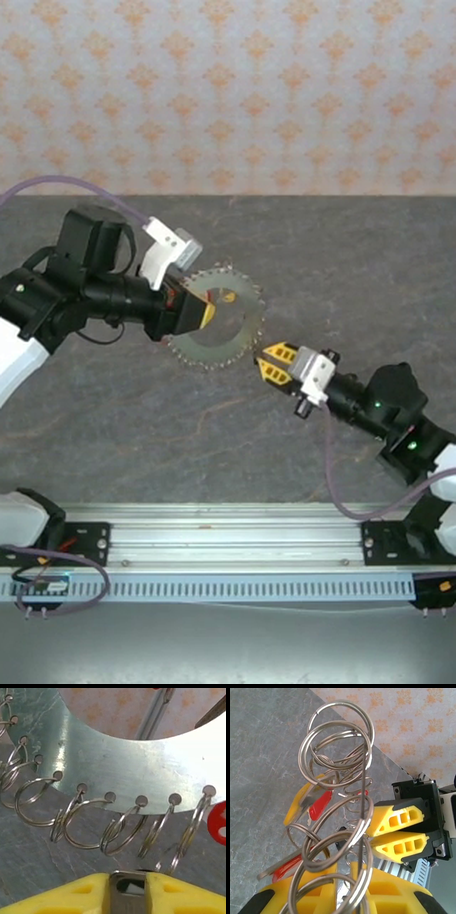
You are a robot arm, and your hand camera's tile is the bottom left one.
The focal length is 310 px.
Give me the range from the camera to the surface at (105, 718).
33.4 inches.

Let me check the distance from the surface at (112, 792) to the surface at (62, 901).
1.8 inches.

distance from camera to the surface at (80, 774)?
4.5 inches.

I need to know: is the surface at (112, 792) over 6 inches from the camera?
No.

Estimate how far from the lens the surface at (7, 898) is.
14.8 inches.

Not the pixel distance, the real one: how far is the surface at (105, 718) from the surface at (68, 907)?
32.1 inches.

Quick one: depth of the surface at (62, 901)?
3.0 inches.

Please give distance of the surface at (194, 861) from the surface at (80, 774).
20.2 inches.

